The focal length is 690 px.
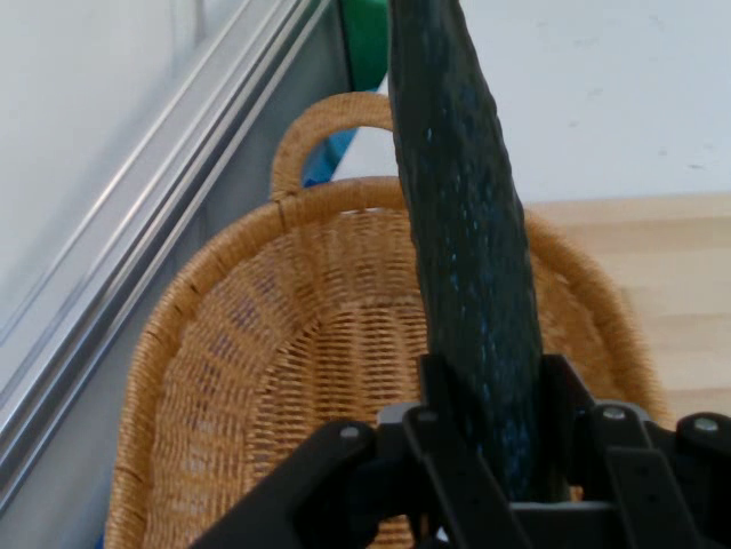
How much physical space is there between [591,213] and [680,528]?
1.330 ft

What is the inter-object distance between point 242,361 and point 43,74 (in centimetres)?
26.2

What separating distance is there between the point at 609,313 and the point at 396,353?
0.131 m

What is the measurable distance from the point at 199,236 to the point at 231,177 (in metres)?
0.072

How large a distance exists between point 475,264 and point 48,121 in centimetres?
44.6

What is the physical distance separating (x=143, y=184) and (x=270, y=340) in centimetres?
19.9

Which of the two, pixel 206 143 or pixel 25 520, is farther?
pixel 206 143

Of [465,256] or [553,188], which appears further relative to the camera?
[553,188]

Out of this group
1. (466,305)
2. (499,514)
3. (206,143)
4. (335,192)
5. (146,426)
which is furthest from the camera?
(206,143)

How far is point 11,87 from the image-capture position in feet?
1.551

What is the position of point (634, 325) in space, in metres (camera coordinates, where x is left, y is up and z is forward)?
(-0.134, -0.026, 0.349)

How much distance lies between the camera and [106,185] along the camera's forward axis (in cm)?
55.3

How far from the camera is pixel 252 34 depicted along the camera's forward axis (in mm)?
639

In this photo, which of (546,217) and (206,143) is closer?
(546,217)

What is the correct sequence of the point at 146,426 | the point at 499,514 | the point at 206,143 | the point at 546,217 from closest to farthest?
the point at 499,514, the point at 146,426, the point at 546,217, the point at 206,143

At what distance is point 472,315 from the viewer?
15.9 cm

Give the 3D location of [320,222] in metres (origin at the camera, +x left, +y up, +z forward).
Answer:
(0.028, 0.031, 0.423)

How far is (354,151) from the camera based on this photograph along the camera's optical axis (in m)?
0.528

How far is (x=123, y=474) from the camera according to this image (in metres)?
0.327

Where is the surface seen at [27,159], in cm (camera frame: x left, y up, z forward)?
(24.1, 8.1, 49.7)

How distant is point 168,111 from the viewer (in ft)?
1.936

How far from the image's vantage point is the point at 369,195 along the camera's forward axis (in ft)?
1.379

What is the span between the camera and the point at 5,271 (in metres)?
0.489
